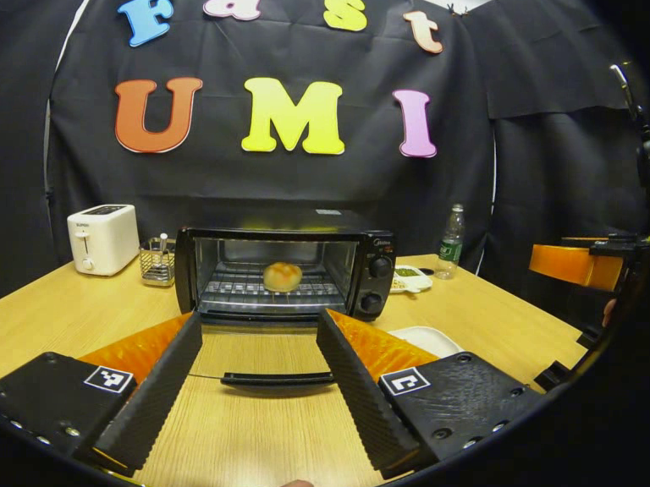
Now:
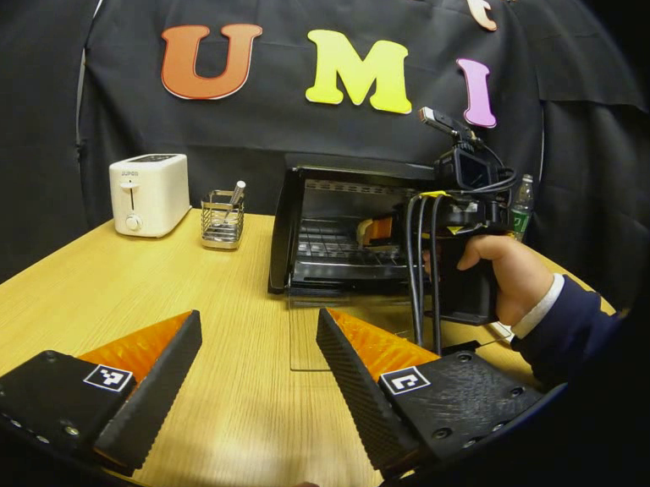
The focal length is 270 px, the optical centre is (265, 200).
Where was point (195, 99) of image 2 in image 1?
[145, 152]
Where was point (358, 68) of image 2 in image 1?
[291, 114]
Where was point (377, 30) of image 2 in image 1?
[313, 70]
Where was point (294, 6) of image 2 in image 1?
[232, 54]
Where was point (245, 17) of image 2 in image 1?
[187, 69]
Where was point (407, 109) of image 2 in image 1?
[340, 149]
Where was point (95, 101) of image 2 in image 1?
[59, 151]
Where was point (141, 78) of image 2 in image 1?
[98, 131]
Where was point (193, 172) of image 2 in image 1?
[143, 219]
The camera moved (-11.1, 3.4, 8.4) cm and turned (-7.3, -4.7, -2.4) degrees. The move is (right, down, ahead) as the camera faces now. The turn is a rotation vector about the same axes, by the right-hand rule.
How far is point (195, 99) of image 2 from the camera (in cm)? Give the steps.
In image 1: (145, 152)
Lens distortion: too large to triangulate
Estimated depth ≈ 68.9 cm
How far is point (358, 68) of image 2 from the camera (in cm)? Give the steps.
In image 1: (291, 114)
Lens distortion: too large to triangulate
Estimated depth ≈ 67.8 cm
